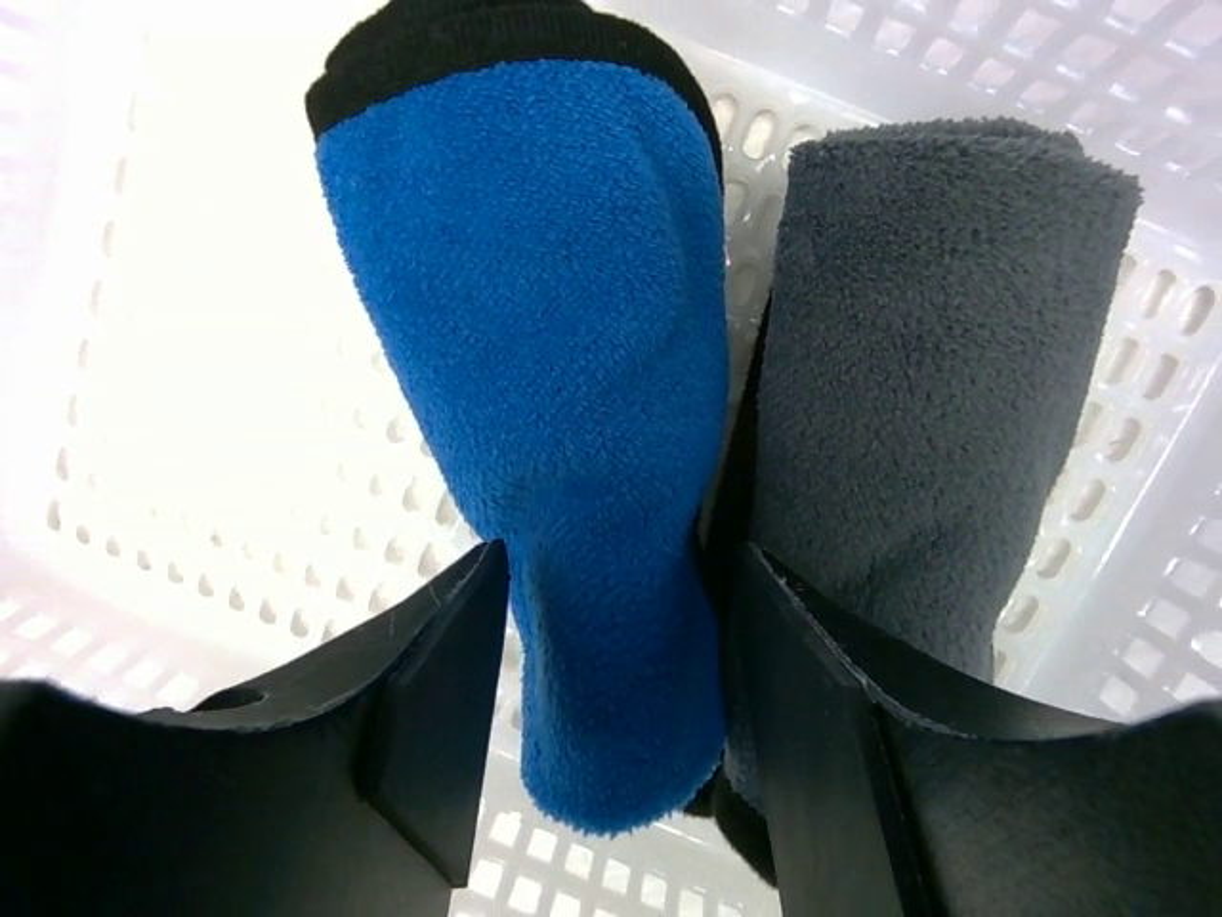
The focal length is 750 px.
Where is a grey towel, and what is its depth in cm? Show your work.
Pixel: (948, 249)
Endpoints: (766, 334), (1075, 420)
Size in the image = sqrt((1075 - 766)^2 + (420 - 334)^2) = 321 px
True size: about 5.8 cm
Depth = focal length * true size / size in the image = 750 * 5.8 / 321 = 13.6 cm
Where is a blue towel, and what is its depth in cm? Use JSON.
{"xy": [520, 163], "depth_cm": 12.8}
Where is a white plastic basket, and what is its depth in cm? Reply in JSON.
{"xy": [205, 516], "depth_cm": 19.9}
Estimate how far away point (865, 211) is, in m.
0.129
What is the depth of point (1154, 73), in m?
0.153
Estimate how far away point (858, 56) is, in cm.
15.8
